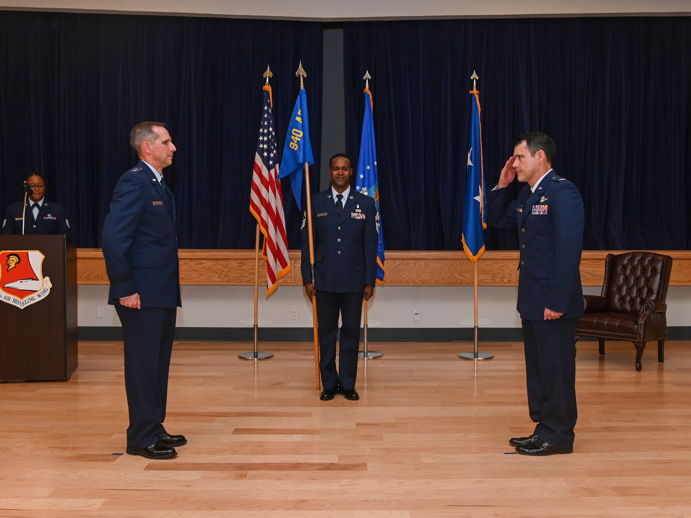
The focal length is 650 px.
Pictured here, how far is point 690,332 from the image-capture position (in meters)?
6.85

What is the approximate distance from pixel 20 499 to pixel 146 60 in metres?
5.17

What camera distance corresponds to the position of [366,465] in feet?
10.4

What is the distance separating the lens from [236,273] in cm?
636

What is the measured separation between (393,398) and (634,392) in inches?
68.9

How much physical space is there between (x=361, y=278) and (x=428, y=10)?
3505mm

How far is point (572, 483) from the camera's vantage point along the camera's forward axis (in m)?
2.93

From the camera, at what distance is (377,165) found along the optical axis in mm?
6914

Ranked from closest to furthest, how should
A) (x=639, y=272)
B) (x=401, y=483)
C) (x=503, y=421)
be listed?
(x=401, y=483), (x=503, y=421), (x=639, y=272)

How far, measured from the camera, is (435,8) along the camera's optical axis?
664 cm

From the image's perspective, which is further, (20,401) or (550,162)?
(20,401)

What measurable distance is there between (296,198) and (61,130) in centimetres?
302

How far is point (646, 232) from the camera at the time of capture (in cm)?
693

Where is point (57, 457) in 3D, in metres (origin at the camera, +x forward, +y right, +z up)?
(3.25, -1.43, -0.99)

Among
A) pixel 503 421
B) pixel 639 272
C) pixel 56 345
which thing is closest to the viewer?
pixel 503 421

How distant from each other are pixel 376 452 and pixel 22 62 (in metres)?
5.84

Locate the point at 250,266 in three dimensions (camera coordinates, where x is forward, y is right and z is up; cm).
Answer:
(638, -93, -8)

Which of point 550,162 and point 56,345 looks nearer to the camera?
point 550,162

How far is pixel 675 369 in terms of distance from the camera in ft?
18.0

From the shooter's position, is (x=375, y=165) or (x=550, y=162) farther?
(x=375, y=165)

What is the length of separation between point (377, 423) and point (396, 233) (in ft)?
10.7

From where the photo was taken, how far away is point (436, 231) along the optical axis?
6.95 m

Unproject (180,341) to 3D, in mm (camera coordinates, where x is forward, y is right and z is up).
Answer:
(6829, -1730, -859)
